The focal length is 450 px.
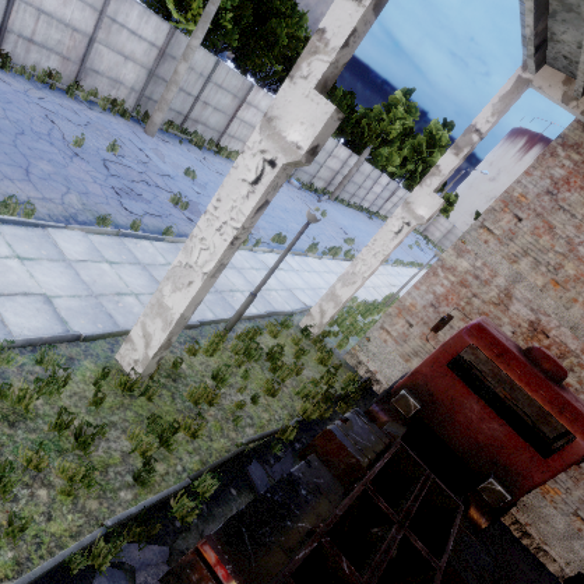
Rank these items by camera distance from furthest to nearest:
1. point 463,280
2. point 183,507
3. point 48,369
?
point 463,280
point 48,369
point 183,507

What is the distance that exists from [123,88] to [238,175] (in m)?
16.1

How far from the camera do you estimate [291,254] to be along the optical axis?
18.5 meters

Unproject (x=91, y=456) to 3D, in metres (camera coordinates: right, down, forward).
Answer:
(-2.62, 2.13, 5.33)

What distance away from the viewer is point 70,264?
8.39m

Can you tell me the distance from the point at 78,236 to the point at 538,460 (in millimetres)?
9770

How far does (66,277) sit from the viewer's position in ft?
26.2

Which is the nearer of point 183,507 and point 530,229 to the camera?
point 183,507

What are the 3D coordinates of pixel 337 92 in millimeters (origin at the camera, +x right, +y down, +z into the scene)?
(3285, -15804, 39606)

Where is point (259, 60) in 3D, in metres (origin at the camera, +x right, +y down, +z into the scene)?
(-2.22, -13.46, 28.59)

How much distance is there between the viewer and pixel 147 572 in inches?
180

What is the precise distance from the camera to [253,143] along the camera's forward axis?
5882 mm

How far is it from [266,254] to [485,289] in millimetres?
7530

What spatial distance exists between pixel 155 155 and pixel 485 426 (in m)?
14.9

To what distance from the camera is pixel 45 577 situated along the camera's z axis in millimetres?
3875

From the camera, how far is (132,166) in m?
14.7

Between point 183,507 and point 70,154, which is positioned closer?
point 183,507

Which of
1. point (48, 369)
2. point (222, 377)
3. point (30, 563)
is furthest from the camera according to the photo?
point (222, 377)

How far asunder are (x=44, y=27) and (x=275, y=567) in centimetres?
1817

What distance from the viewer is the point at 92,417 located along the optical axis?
19.2 feet

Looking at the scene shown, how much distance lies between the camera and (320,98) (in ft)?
18.0

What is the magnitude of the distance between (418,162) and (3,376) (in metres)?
57.8

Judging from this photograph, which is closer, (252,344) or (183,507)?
(183,507)
